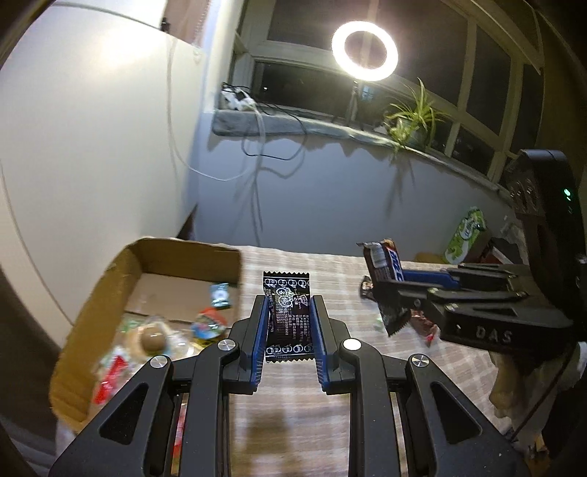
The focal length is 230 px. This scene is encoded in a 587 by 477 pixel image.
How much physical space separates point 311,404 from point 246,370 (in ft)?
0.58

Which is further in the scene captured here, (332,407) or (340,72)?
(340,72)

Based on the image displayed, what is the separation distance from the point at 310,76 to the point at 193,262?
136.7cm

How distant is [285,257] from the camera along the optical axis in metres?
0.38

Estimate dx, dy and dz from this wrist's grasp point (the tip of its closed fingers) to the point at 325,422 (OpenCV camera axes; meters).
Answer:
(0.036, 0.147, 0.043)

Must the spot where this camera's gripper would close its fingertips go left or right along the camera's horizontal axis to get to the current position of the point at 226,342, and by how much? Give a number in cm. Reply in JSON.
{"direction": "left", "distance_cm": 2.4}

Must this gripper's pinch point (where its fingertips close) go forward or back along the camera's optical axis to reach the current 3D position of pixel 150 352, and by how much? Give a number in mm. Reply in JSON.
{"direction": "forward", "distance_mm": 28}

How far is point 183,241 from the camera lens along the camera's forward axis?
274 millimetres

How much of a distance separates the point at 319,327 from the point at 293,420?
6.35 inches

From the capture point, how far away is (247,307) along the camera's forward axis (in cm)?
28.7

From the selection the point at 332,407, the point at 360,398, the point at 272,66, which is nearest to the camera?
the point at 360,398

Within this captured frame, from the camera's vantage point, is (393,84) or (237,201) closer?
(237,201)

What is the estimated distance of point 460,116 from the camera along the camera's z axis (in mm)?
1168

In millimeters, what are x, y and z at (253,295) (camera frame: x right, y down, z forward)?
(-50, 73, 306)

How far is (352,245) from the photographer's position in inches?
34.85

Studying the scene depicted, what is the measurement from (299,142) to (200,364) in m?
0.69

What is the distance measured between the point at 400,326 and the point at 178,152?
0.59m

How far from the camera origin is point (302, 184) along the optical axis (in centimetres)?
73.6

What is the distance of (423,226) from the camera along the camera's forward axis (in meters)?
0.85

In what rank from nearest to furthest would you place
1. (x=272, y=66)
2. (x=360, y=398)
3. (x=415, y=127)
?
(x=360, y=398) < (x=415, y=127) < (x=272, y=66)

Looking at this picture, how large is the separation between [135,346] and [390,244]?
0.24m

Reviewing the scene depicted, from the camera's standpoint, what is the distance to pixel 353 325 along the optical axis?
0.29 m

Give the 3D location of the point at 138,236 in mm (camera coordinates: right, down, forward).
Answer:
(-291, -14, 365)

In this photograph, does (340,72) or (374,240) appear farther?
(340,72)

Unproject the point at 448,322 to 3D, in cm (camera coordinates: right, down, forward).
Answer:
(7.7, 3.8, 8.5)

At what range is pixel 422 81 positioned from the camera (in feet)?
3.51

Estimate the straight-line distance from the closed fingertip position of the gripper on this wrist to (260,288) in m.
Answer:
0.20
